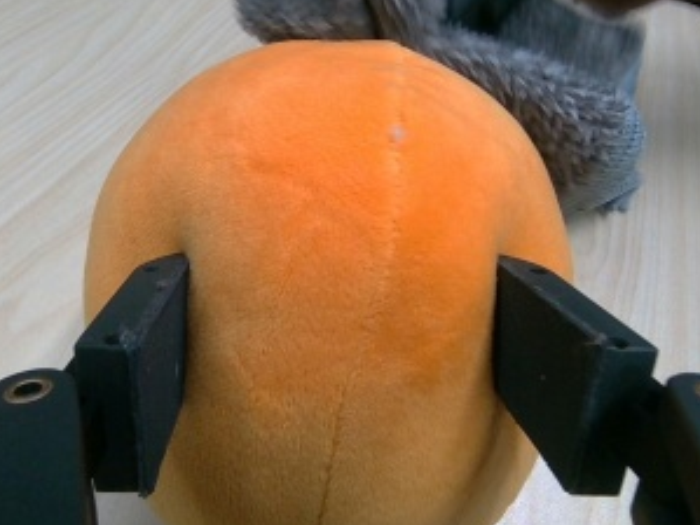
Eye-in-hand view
nearer the camera? the spot at [560, 401] or the spot at [169, 43]
a) the spot at [560, 401]
b) the spot at [169, 43]

a) the spot at [560, 401]

The spot at [417, 113] — depth?
a) 8.7 cm
b) 4.0 cm

a) 8.7 cm

Find the real distance, not the image one, between the spot at [609, 296] and the spot at [417, 78].
a) 15.3 cm
b) 8.9 cm
c) 26.1 cm

a) 15.3 cm

Can you tell how much farther the camera is from the spot at [609, 296] than from the spot at [417, 78]?
a) 7.4 cm
b) 3.0 cm
c) 4.7 cm
d) 11.6 cm

d) 11.6 cm

